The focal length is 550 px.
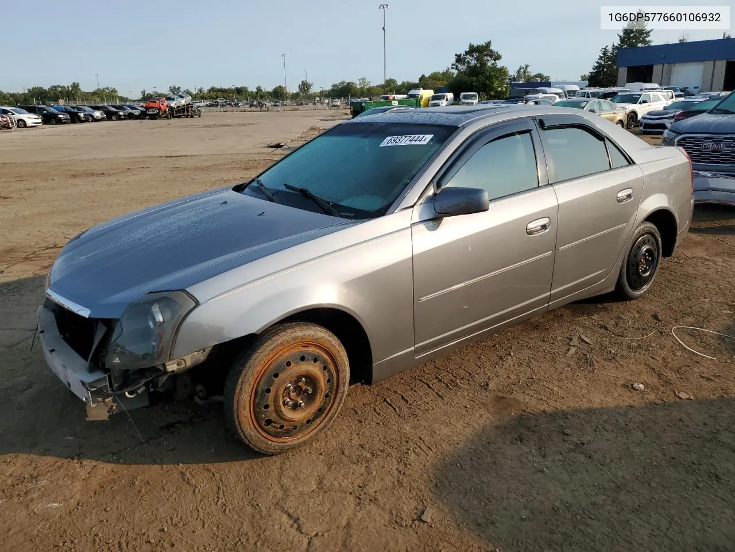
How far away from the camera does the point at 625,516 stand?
2.37 meters

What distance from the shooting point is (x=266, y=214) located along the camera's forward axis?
3264 mm

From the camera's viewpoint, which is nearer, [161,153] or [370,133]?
[370,133]

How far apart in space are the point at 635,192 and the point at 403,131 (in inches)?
75.8

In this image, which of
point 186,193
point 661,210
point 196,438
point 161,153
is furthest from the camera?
point 161,153

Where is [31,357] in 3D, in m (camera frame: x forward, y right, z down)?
(3.80, -2.31, 0.56)

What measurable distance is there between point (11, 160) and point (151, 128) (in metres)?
19.7

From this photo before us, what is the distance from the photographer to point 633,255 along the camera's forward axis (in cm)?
440

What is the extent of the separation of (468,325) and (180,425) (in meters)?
1.75

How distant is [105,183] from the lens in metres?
12.0

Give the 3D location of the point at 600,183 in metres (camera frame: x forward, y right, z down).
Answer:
(3.95, 1.66, -0.66)

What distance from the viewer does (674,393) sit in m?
3.32

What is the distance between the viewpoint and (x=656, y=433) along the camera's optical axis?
115 inches

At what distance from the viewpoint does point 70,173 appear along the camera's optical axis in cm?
1385

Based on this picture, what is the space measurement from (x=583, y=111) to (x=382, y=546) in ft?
11.8

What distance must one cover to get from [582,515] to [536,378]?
48.8 inches

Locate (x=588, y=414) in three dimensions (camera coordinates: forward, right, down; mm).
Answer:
(3127, 1249, 779)

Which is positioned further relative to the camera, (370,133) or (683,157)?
(683,157)

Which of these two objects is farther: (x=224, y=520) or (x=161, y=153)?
(x=161, y=153)

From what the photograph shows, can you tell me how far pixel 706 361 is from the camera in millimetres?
3691

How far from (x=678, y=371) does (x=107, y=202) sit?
30.1ft

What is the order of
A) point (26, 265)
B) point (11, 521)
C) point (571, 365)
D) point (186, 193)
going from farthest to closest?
point (186, 193) > point (26, 265) > point (571, 365) > point (11, 521)

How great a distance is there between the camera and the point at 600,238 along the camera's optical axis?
13.1ft
